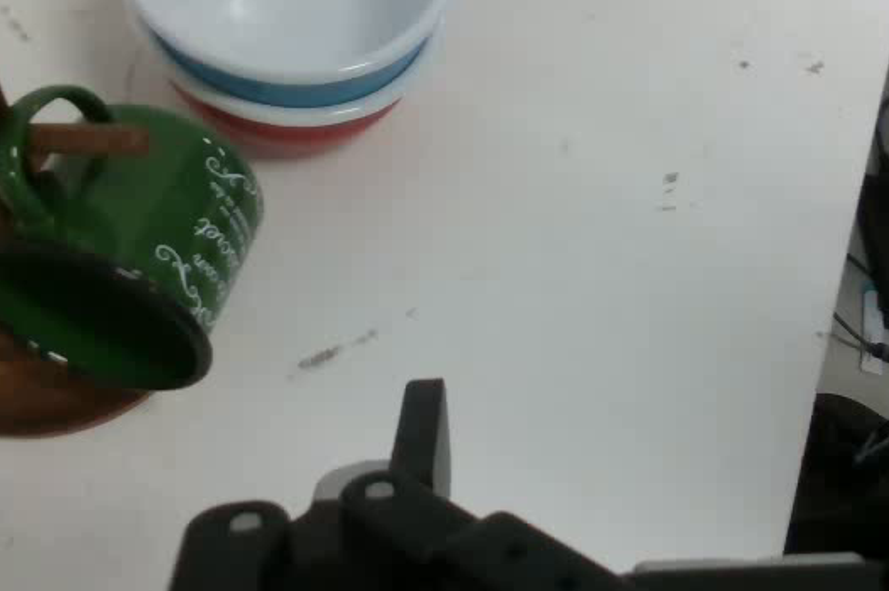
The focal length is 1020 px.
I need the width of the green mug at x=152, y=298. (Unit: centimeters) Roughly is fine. 8 centimeters.
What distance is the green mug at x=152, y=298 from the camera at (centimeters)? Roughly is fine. 35 centimeters.
